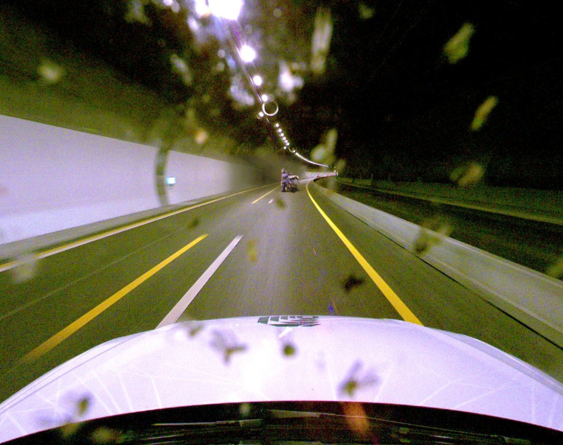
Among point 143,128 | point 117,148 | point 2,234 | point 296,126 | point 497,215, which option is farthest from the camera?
point 296,126

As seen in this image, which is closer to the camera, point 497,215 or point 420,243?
point 420,243

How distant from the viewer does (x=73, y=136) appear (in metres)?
11.4

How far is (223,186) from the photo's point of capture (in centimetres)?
3568

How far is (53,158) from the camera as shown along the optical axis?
35.6 ft

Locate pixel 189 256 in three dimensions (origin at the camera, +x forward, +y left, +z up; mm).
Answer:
(7303, 1768, -600)

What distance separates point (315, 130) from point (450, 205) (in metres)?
39.2

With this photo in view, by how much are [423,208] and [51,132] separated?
14.3 m

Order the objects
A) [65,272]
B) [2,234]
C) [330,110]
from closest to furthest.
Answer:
[65,272] → [2,234] → [330,110]

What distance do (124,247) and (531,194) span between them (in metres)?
15.3

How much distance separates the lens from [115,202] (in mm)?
14578

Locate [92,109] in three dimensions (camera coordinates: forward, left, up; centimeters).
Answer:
(1176, 612, 360)

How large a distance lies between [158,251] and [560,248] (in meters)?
8.00

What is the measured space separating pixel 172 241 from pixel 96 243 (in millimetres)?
1760

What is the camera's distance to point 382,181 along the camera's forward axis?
42.0m

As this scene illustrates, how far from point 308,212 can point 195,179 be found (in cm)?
1370

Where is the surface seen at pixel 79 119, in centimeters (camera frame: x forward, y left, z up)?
(1135, 630, 319)

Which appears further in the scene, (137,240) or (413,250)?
(137,240)

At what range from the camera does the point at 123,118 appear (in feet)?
45.8

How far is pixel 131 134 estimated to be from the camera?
1523 centimetres

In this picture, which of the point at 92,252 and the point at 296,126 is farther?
the point at 296,126

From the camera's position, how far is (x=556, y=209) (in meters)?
13.5

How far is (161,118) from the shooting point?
17.1 metres
